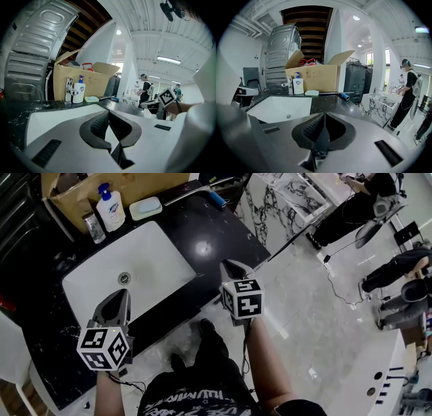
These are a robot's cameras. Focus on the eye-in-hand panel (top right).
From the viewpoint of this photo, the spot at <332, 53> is 107 centimetres away.
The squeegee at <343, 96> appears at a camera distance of 43 centimetres.
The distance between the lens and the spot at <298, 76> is 44 centimetres.
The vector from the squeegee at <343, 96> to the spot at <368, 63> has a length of 316 centimetres.
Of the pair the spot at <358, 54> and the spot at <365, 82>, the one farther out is the spot at <358, 54>.
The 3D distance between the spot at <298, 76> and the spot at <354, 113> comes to 50 centimetres.
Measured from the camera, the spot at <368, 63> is 218 centimetres away.
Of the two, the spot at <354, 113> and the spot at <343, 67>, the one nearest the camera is the spot at <354, 113>.
